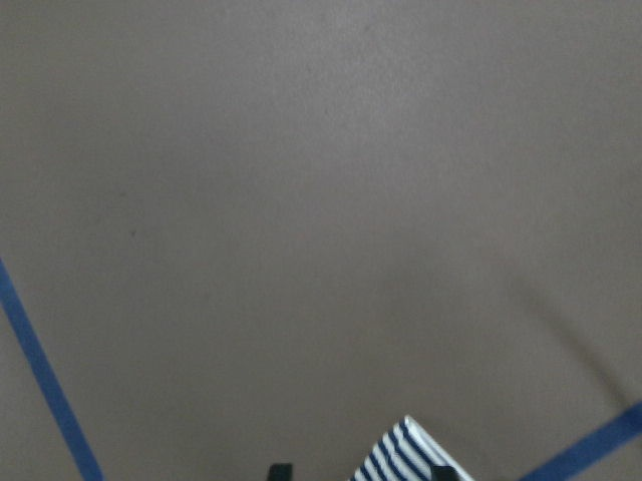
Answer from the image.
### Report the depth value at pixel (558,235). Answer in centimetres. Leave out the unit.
19.6

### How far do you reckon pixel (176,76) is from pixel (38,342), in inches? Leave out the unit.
6.0

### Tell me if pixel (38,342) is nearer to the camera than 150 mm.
No.

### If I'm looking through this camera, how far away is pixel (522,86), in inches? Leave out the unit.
8.2

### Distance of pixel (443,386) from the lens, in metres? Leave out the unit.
0.194

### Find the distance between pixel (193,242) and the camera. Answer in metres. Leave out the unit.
0.226

